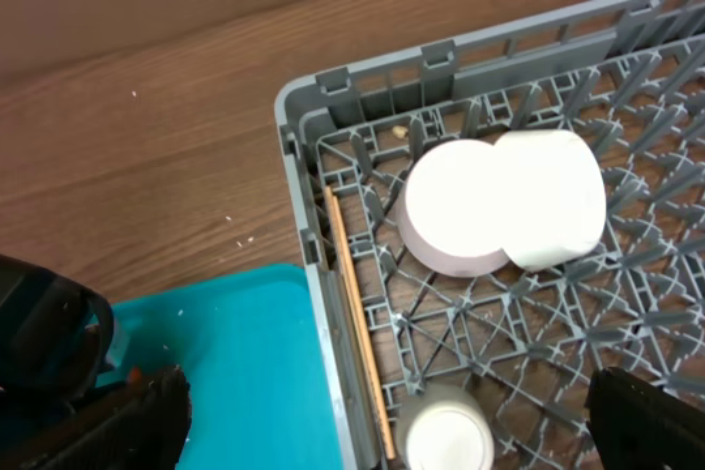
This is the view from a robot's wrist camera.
Work out how far left or right the dish rack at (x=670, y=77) is from the claw. In metres, please. Roughly is fine.

0.27 metres right.

Teleop question: on the wrist feed, do I drive up or down to aim at the dish rack?

Up.

